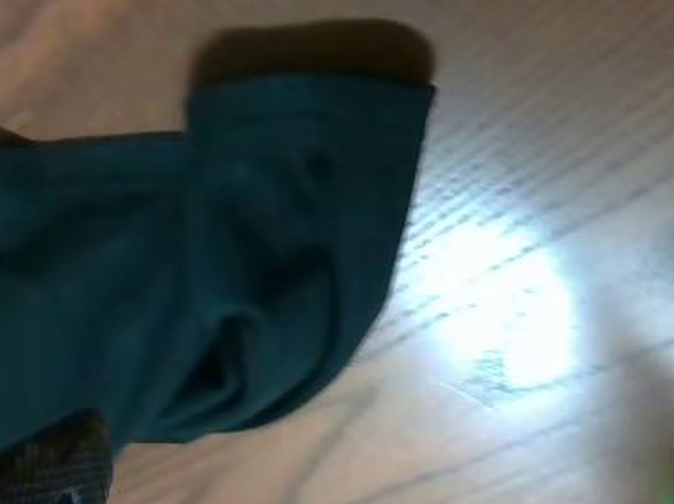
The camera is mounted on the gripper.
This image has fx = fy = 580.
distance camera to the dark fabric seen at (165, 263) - 232 millimeters.
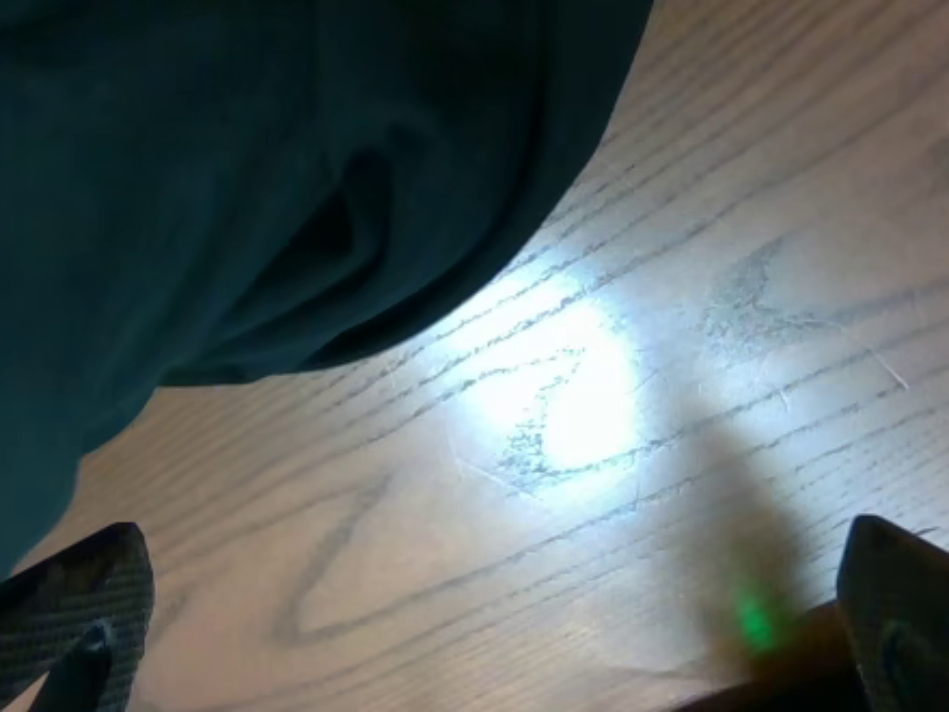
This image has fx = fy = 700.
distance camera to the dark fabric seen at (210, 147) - 198 millimeters.
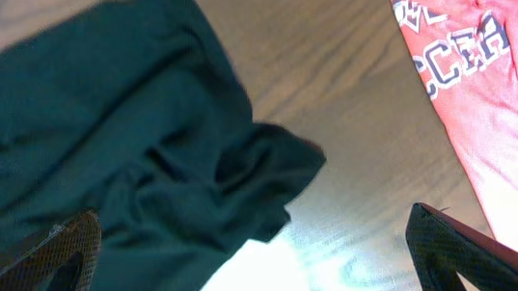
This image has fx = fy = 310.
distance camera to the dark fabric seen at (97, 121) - 341 millimeters.
